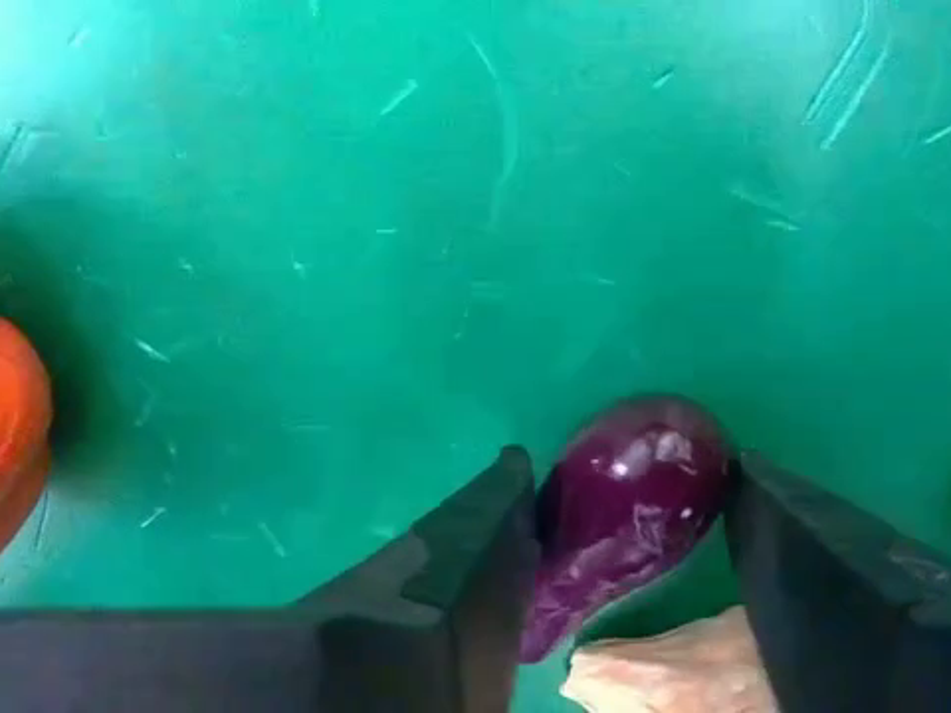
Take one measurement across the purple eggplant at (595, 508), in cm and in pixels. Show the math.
Physical span ≈ 2.4 cm
Opposite edges: (560, 457), (647, 583)
Apparent span = √((647 − 560)² + (583 − 457)²) = 153 px
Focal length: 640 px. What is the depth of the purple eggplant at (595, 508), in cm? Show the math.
Depth = focal length × physical span ÷ apparent span = 640 × 2.4 ÷ 153 = 10.0 cm
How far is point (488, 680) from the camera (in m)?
0.072
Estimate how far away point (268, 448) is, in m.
0.126
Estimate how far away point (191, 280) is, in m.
0.117
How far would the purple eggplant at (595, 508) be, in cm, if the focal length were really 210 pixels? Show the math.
Depth = focal length × physical span ÷ apparent span = 210 × 2.4 ÷ 153 = 3.3 cm
